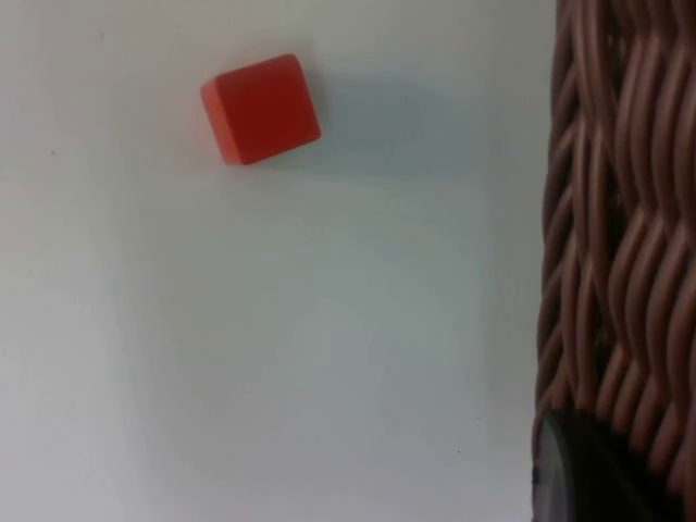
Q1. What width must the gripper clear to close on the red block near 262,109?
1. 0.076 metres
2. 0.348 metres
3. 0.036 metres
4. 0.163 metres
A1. 3

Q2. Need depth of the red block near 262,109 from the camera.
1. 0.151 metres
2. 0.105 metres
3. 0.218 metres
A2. 3

